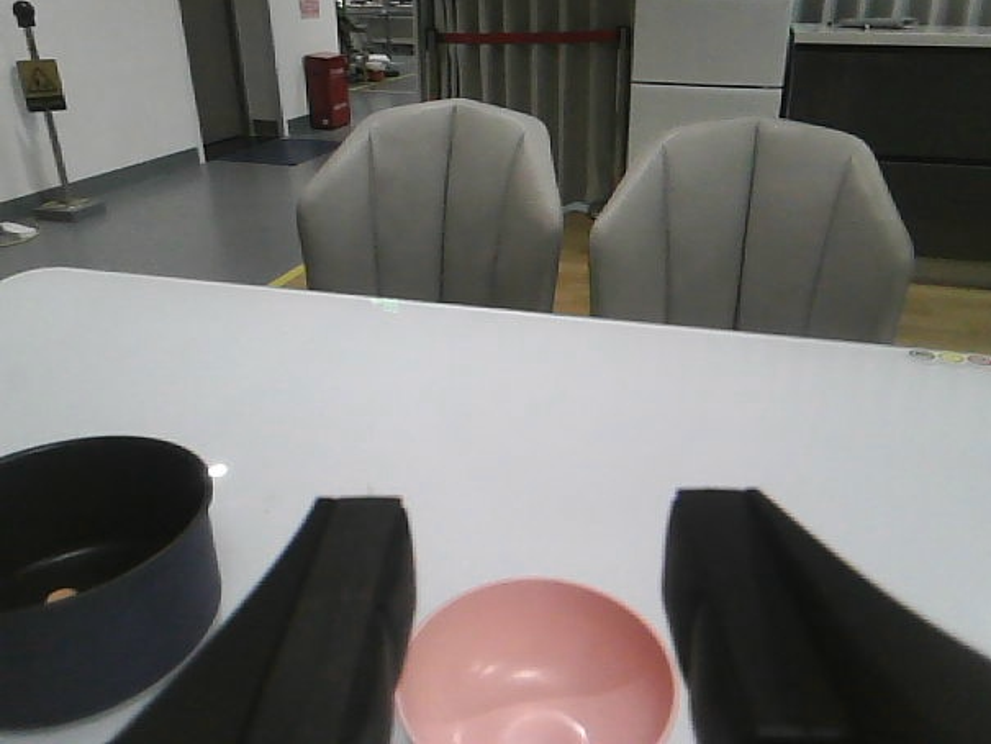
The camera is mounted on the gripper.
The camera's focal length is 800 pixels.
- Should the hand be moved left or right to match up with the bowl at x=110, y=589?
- It's left for the bowl at x=110, y=589.
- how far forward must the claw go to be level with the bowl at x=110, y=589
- 23.4 cm along the approach axis.
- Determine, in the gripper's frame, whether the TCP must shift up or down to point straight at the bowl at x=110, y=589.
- It's down in the gripper's frame.
